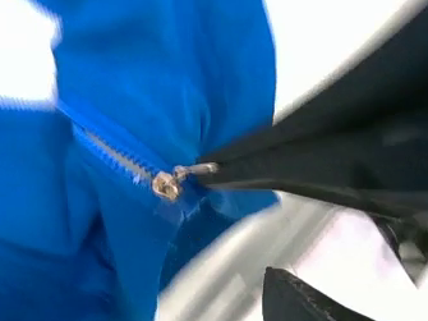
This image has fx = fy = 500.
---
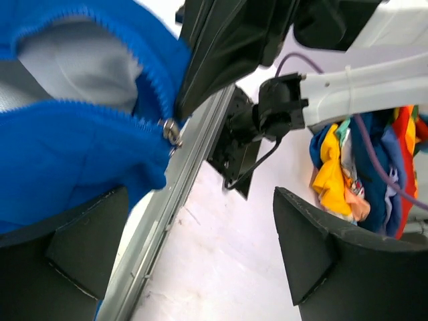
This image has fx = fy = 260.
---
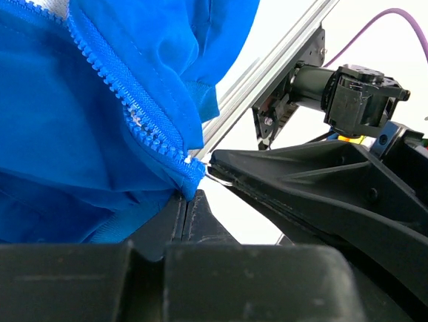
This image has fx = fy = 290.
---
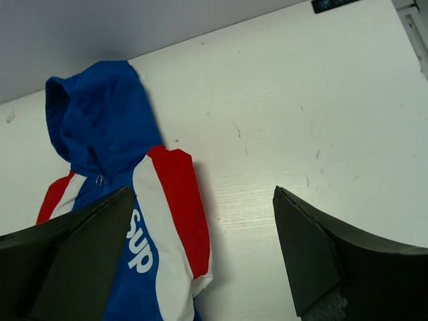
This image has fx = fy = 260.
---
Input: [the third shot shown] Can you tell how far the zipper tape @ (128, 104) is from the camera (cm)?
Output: 12.3 centimetres
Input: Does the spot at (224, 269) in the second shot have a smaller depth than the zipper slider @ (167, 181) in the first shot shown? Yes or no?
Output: no
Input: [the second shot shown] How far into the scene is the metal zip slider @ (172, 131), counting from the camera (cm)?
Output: 12.9 centimetres
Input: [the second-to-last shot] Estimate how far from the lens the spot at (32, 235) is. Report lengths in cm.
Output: 16.6 centimetres
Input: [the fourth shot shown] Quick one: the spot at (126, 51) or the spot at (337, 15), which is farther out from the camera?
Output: the spot at (126, 51)
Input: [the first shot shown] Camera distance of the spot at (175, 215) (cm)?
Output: 20.0 centimetres
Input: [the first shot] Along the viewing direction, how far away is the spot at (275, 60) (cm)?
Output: 36.6 centimetres
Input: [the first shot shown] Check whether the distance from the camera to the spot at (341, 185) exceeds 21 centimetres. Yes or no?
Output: no
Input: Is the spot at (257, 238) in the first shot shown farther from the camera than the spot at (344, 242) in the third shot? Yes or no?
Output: yes
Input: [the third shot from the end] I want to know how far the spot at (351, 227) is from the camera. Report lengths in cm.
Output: 8.7 centimetres
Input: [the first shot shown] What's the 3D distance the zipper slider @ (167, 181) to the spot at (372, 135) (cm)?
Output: 8.6 centimetres
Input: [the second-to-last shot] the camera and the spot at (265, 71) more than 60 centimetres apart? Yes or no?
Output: no
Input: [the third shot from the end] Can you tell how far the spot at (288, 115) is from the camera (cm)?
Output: 39.0 centimetres
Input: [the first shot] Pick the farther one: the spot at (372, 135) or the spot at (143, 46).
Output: the spot at (143, 46)
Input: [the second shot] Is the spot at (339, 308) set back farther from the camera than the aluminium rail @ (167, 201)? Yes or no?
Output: no
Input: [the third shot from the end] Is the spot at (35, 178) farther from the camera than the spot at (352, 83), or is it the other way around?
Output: the spot at (352, 83)
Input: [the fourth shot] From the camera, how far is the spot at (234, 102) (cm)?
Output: 44.7 centimetres
